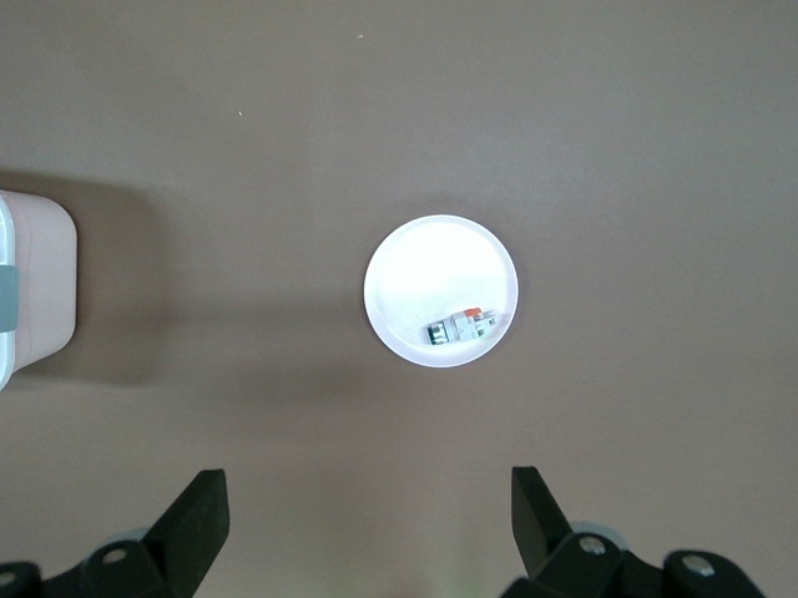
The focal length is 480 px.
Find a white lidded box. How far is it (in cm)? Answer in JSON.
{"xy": [31, 287], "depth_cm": 50.1}
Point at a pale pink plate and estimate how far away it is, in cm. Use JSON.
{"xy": [424, 261], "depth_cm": 58.5}
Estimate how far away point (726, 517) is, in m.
0.629
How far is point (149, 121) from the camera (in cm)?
57.6
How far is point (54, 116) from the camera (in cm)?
57.8
